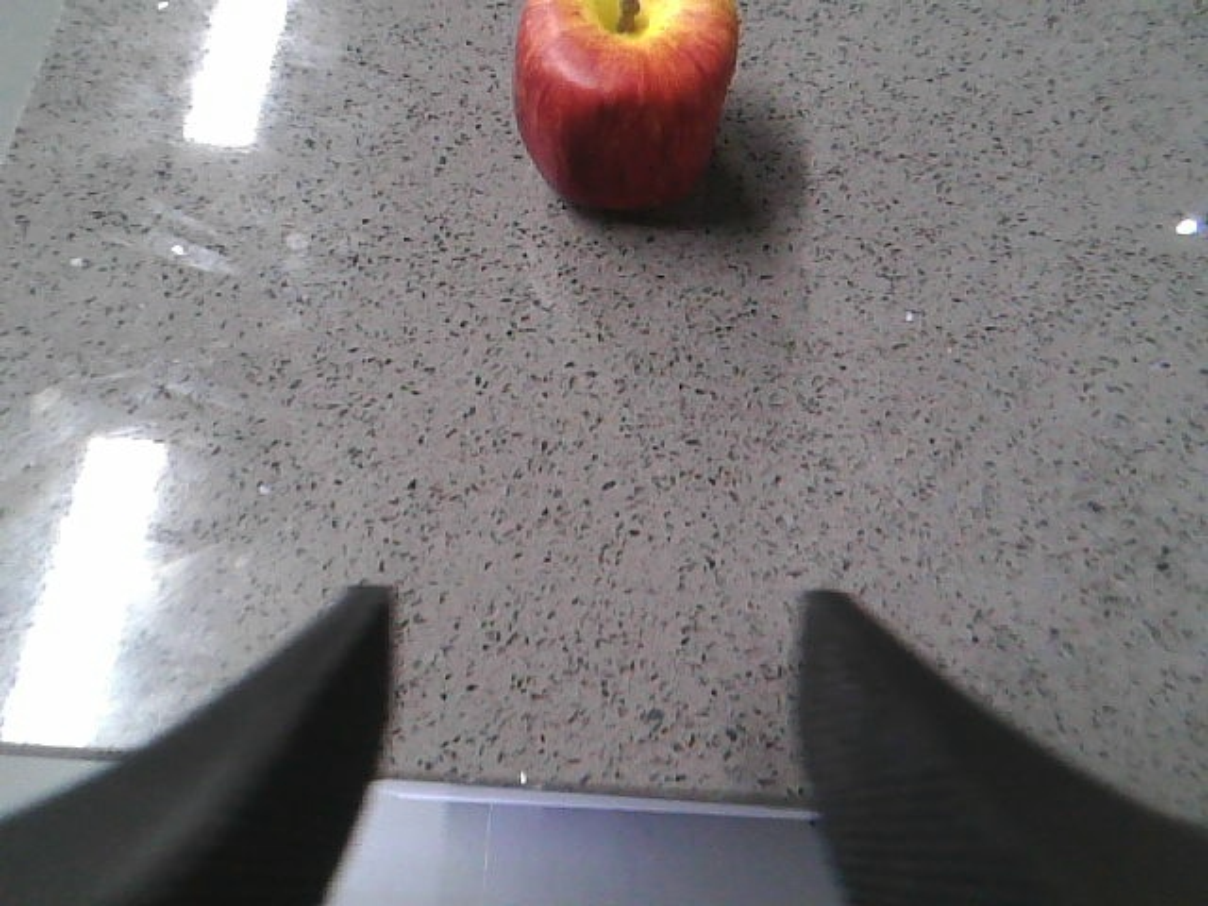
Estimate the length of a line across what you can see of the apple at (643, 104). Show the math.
True span ≈ 6.0 cm
Edge pixels: (514, 104), (721, 104)
Span in the image = 721 − 514 = 207 px
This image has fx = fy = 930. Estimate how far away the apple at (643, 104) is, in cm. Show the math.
Distance from the camera = focal length × true span ÷ span in the image = 930 × 6.0 ÷ 207 = 27.0 cm
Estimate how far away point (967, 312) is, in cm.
29.8
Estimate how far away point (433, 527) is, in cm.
26.1
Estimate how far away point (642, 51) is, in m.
0.253
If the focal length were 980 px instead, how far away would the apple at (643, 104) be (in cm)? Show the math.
Distance from the camera = focal length × true span ÷ span in the image = 980 × 6.0 ÷ 207 = 28.4 cm
